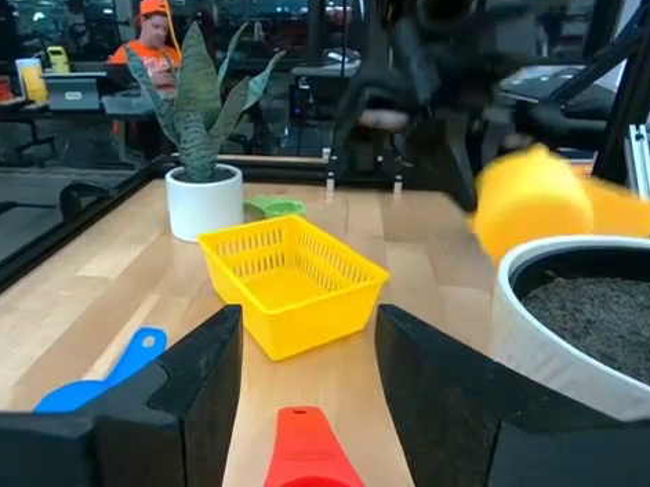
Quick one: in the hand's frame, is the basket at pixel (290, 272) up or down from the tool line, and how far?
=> Down 13.4 cm
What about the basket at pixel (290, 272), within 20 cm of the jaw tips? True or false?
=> False
